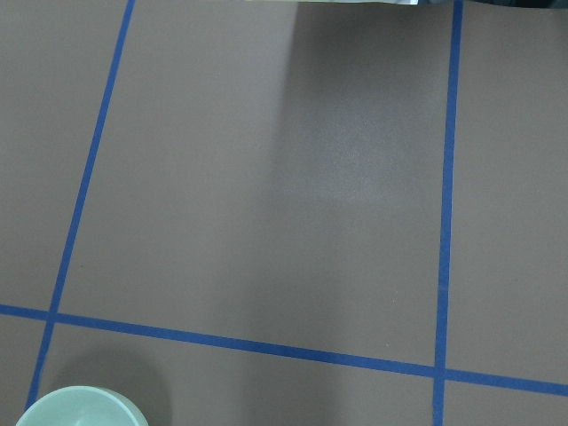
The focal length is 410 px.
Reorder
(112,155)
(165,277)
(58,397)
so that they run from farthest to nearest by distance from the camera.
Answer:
(112,155), (165,277), (58,397)

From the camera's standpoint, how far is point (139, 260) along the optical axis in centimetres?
44.4

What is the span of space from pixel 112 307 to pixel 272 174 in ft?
0.73

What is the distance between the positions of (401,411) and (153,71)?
0.46 meters

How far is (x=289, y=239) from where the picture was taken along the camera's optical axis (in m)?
0.43

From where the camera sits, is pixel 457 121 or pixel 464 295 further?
pixel 457 121

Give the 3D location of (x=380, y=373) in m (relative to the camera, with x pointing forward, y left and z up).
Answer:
(0.392, -0.092, -0.155)

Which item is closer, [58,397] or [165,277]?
[58,397]

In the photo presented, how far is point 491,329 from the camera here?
1.279 ft

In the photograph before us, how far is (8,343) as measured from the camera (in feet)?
1.44

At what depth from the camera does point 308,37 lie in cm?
48.3

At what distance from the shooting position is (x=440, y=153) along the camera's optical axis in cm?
43.4

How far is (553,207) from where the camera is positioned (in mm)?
409

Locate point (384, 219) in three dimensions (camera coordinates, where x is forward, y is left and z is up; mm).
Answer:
(425, -104, -8)

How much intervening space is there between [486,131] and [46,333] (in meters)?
0.52

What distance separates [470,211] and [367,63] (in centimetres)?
20.0

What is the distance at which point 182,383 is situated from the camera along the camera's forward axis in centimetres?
40.9

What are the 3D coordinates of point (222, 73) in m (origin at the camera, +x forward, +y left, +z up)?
(0.485, 0.073, 0.164)

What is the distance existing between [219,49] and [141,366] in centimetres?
36.8

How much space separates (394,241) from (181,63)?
0.33 m

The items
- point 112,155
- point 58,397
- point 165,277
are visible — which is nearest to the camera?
point 58,397

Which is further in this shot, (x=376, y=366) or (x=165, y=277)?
(x=165, y=277)

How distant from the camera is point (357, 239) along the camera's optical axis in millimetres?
423
